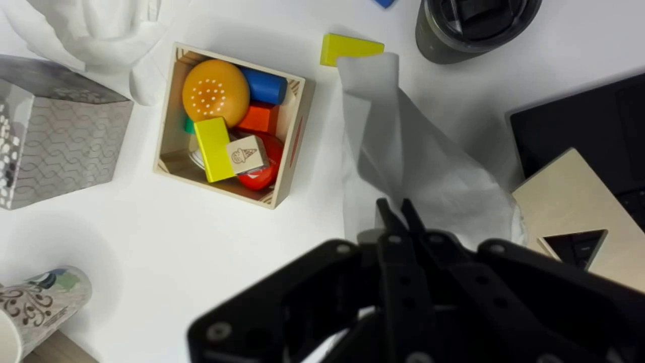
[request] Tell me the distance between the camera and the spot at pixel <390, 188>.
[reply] around 0.163 m
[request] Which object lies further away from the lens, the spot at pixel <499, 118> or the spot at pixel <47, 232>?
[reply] the spot at pixel <47, 232>
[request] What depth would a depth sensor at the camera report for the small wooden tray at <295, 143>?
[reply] around 0.375 m
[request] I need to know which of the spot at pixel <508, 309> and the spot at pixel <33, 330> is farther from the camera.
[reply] the spot at pixel <33, 330>
